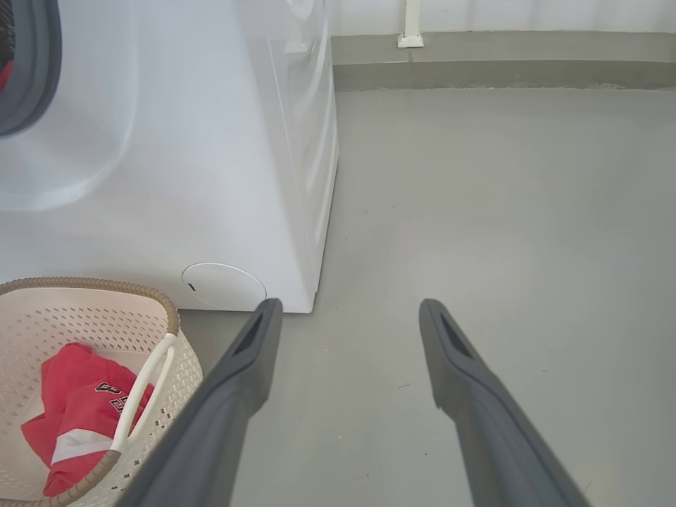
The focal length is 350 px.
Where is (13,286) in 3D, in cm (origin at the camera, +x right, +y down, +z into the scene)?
(-38.3, 3.9, 39.0)

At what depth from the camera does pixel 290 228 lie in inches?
13.46

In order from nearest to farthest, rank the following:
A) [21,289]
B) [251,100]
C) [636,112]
[251,100] → [21,289] → [636,112]

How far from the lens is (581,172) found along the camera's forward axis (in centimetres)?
63.1

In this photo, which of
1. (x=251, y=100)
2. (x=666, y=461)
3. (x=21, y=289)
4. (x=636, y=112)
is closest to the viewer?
(x=251, y=100)

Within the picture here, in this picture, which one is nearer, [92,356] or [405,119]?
[92,356]

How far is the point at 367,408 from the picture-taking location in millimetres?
402

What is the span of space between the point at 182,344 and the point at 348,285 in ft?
0.795

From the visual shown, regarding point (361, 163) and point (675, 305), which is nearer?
point (675, 305)

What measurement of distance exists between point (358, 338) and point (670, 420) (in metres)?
0.359

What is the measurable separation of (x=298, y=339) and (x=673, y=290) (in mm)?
523

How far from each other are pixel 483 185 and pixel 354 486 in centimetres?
52.6

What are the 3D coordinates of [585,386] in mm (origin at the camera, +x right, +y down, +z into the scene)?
(287, 155, 392)

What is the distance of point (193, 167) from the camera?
288 mm

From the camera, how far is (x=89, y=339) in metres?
0.456

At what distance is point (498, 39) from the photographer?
3.053 ft

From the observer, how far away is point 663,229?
1.734 ft

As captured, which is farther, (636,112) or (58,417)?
(636,112)

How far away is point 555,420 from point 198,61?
47.8cm

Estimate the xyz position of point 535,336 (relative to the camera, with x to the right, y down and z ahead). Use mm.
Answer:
(253, 106, 438)

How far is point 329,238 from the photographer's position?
1.884ft

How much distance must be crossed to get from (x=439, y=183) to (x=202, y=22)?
0.521m

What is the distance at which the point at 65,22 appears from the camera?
224mm
